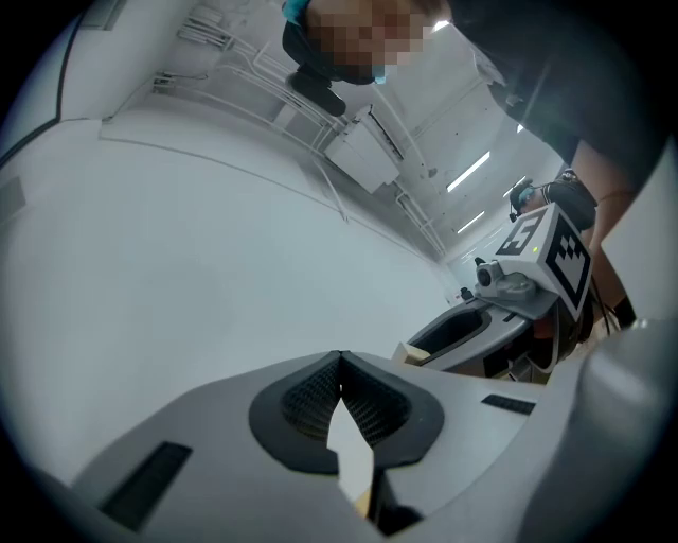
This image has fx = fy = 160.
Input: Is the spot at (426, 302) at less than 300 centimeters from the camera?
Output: Yes
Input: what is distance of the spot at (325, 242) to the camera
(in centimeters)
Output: Roughly 85.1 centimeters from the viewpoint.
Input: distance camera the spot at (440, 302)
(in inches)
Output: The depth is 79.7 inches.
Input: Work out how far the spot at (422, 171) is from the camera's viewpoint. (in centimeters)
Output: Maybe 272.4 centimeters.
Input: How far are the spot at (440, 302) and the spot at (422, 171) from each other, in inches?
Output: It comes to 102.6 inches.
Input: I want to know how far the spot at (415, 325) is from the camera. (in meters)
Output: It's 1.038 meters away.
